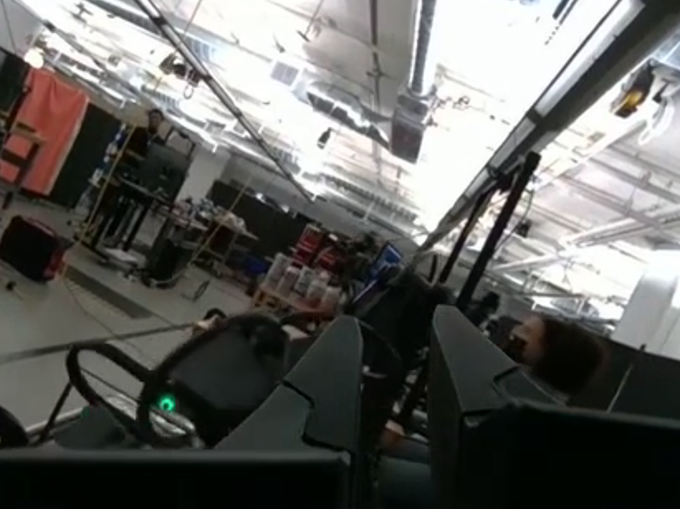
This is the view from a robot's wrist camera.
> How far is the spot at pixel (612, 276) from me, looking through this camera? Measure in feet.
18.0
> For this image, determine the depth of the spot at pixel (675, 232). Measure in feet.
15.8
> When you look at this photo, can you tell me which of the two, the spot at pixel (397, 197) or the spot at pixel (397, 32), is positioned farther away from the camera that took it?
spot at pixel (397, 197)
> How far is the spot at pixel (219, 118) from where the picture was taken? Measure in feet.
18.9
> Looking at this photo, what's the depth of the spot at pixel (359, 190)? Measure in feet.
19.2
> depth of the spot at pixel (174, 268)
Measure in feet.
18.8
